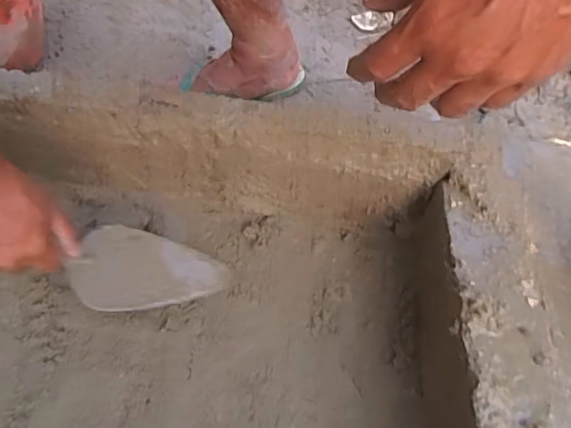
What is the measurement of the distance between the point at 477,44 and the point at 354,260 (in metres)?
0.36

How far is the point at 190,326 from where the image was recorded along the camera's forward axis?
1.788 feet

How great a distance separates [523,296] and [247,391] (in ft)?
0.85

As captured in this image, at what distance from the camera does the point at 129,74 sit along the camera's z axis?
72.8 cm

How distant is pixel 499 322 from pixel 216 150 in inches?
11.72

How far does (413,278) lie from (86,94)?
0.39 m

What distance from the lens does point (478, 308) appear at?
431mm

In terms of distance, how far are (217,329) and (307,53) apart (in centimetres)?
50.6

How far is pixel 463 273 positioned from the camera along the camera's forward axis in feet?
1.51

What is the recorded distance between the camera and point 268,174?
55.1cm

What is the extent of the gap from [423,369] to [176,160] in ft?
1.05

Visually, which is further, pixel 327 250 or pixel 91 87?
pixel 327 250

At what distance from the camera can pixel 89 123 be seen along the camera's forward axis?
1.690ft

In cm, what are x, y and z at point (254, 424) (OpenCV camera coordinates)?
(-3.1, 19.1, 49.6)

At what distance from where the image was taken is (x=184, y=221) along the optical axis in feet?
2.00

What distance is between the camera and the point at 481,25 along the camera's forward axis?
0.25m

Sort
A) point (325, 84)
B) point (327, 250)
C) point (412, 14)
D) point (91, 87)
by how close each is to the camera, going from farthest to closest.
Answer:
point (325, 84), point (327, 250), point (91, 87), point (412, 14)

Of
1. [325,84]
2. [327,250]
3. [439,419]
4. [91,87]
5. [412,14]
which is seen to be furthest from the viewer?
[325,84]

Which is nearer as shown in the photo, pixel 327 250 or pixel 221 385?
pixel 221 385

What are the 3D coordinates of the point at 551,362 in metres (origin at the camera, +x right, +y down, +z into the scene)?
(0.197, 0.108, 0.425)

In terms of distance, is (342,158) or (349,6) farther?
(349,6)

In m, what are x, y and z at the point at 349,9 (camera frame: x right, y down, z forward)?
(0.117, -0.378, 0.916)

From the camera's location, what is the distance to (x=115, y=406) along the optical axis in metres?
0.50
